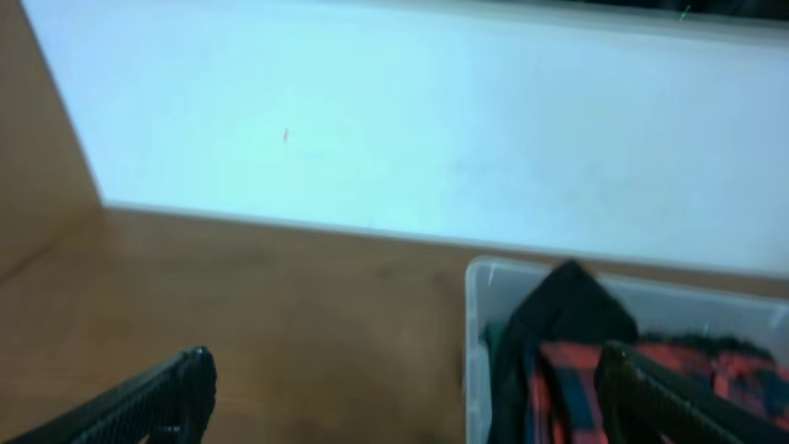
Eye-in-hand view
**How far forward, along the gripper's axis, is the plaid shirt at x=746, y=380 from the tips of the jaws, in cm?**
It's 18.1 centimeters.

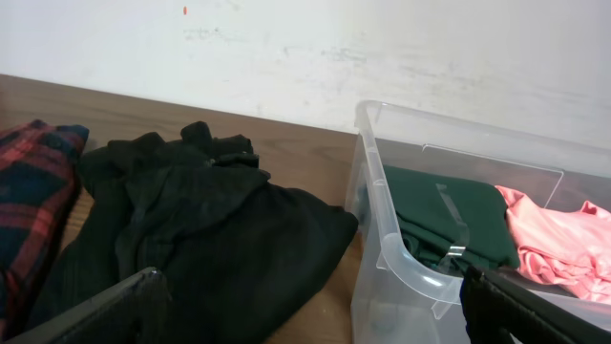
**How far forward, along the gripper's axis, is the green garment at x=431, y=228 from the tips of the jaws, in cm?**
It's 17.4 centimeters.

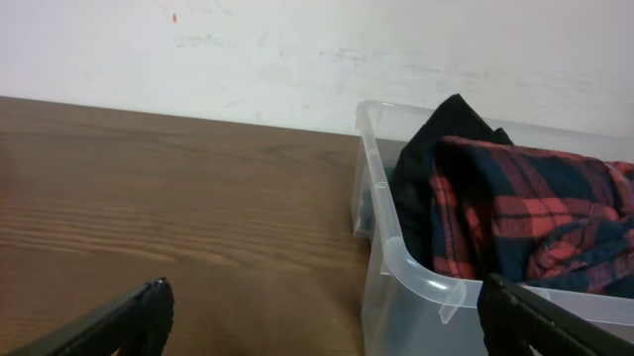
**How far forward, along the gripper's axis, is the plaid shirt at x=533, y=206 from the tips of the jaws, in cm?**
It's 10.6 centimeters.

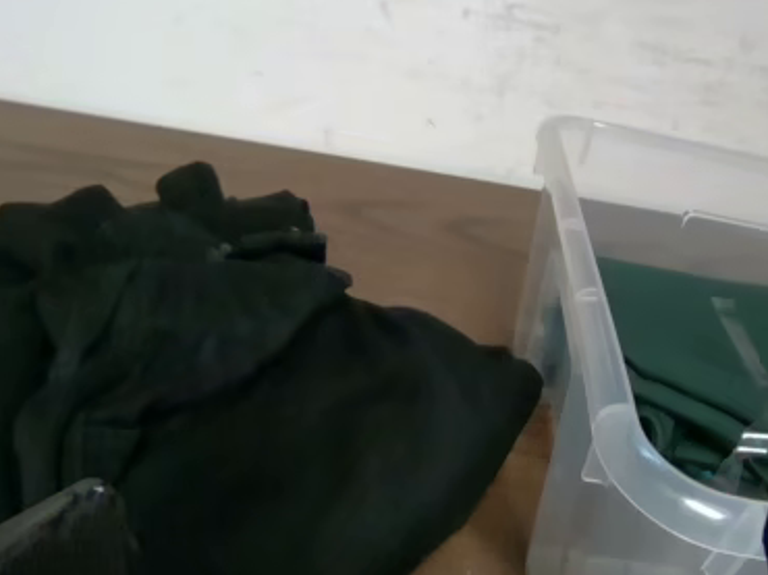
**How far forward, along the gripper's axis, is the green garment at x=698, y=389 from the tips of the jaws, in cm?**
It's 17.6 centimeters.

